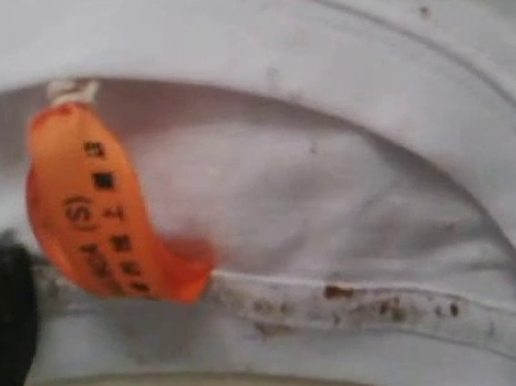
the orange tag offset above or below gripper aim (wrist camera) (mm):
27 up
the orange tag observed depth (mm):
94
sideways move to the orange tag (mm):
30 left
